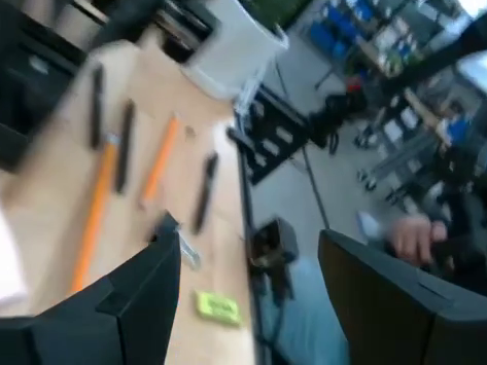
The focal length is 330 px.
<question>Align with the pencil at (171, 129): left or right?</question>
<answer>left</answer>
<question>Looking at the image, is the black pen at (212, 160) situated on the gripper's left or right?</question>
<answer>left</answer>
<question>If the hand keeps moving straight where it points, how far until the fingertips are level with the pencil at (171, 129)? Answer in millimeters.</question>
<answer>about 311 mm</answer>
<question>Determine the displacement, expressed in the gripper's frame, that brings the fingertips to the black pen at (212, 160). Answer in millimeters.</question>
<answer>left by 17 mm, down by 63 mm and forward by 312 mm</answer>
